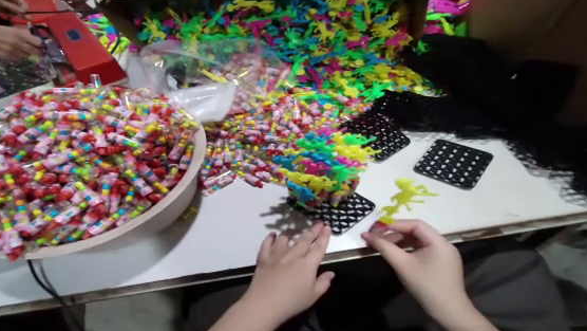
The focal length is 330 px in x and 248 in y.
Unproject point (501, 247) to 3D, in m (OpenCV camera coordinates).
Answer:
(0.304, 0.162, 0.547)

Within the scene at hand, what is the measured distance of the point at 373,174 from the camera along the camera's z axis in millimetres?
516

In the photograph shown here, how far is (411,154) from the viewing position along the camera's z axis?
0.547 m

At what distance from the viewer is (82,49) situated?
0.692 metres

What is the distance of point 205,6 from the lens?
1.768ft

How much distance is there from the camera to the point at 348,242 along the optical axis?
1.470 feet

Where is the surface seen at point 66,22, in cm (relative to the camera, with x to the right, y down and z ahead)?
(-61.0, -51.1, 79.7)

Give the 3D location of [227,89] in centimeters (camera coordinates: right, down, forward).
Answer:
(-10.8, -16.1, 51.5)

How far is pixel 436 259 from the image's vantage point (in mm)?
341

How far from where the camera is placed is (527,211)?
0.483 m

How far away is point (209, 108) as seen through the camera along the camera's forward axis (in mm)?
501

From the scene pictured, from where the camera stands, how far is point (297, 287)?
0.369 metres
